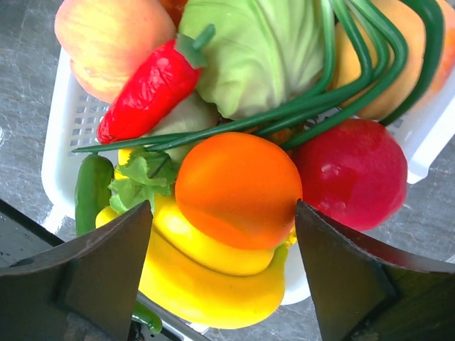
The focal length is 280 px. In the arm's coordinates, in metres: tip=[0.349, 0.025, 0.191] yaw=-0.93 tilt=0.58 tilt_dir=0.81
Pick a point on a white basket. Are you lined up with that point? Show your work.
White basket: pixel (422, 131)
Where the gripper would land: (222, 209)
Error right in the image ≈ 0.132 m
Error up in the image ≈ 0.034 m
Image right, in the arm's axes = (cos(yaw), sin(yaw)) = (cos(-0.93), sin(-0.93)) = (0.598, -0.802)
Image up, in the arm's axes = (-sin(yaw), cos(yaw)) = (0.802, 0.598)
Move = error right × image right + error up × image up = 0.132 × (0.598, -0.802) + 0.034 × (0.802, 0.598) = (0.106, -0.086) m
Target = tip + move = (0.349, 0.025) + (0.106, -0.086) = (0.455, -0.061) m
Distance to move = √(0.106² + (-0.086)²) = 0.136 m
Lined up (within 0.02 m)? 0.136 ≥ 0.02, so no
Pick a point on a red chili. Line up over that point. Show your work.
Red chili: pixel (166, 78)
Where the gripper would land: (222, 209)
Error right in the image ≈ -0.032 m
Error up in the image ≈ 0.068 m
Image right, in the arm's axes = (cos(yaw), sin(yaw)) = (cos(-0.93), sin(-0.93)) = (0.598, -0.802)
Image up, in the arm's axes = (-sin(yaw), cos(yaw)) = (0.802, 0.598)
Move = error right × image right + error up × image up = -0.032 × (0.598, -0.802) + 0.068 × (0.802, 0.598) = (0.035, 0.066) m
Target = tip + move = (0.349, 0.025) + (0.035, 0.066) = (0.384, 0.091) m
Distance to move = √(0.035² + 0.066²) = 0.075 m
Lined up before the move (within 0.02 m)? 0.075 ≥ 0.02, so no
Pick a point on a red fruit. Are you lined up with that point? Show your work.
Red fruit: pixel (352, 167)
Where the gripper would land: (222, 209)
Error right in the image ≈ 0.071 m
Error up in the image ≈ 0.020 m
Image right, in the arm's axes = (cos(yaw), sin(yaw)) = (cos(-0.93), sin(-0.93)) = (0.598, -0.802)
Image up, in the arm's axes = (-sin(yaw), cos(yaw)) = (0.802, 0.598)
Move = error right × image right + error up × image up = 0.071 × (0.598, -0.802) + 0.020 × (0.802, 0.598) = (0.058, -0.045) m
Target = tip + move = (0.349, 0.025) + (0.058, -0.045) = (0.407, -0.020) m
Distance to move = √(0.058² + (-0.045)²) = 0.073 m
Lined up (within 0.02 m)? 0.073 ≥ 0.02, so no
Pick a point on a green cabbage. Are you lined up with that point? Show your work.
Green cabbage: pixel (264, 52)
Where the gripper would land: (222, 209)
Error right in the image ≈ 0.020 m
Error up in the image ≈ 0.081 m
Image right, in the arm's axes = (cos(yaw), sin(yaw)) = (cos(-0.93), sin(-0.93)) = (0.598, -0.802)
Image up, in the arm's axes = (-sin(yaw), cos(yaw)) = (0.802, 0.598)
Move = error right × image right + error up × image up = 0.020 × (0.598, -0.802) + 0.081 × (0.802, 0.598) = (0.077, 0.032) m
Target = tip + move = (0.349, 0.025) + (0.077, 0.032) = (0.426, 0.057) m
Distance to move = √(0.077² + 0.032²) = 0.083 m
Lined up (within 0.02 m)? 0.083 ≥ 0.02, so no
